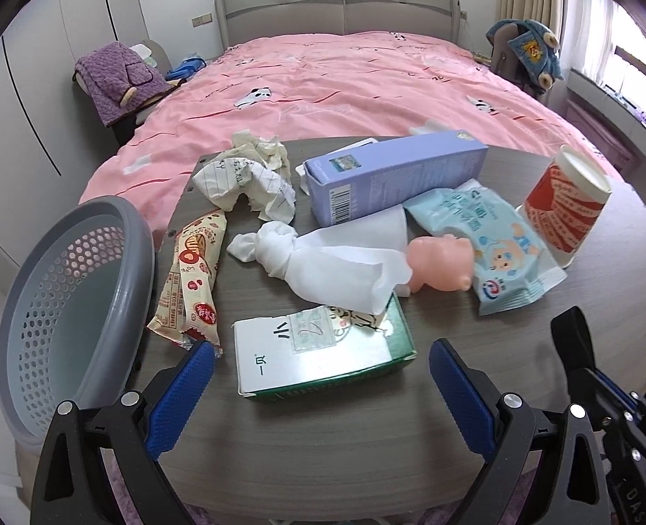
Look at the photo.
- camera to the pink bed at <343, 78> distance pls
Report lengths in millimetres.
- 580 millimetres.
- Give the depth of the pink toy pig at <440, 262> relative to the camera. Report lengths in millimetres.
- 125 millimetres.
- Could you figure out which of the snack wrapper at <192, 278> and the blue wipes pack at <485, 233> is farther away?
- The blue wipes pack.
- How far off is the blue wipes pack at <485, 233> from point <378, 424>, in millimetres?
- 129 millimetres.
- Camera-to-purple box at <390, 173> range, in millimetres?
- 162 millimetres.
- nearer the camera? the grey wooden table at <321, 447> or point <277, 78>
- The grey wooden table at <321, 447>.
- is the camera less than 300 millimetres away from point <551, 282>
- Yep.
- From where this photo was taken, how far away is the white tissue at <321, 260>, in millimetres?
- 138 millimetres.
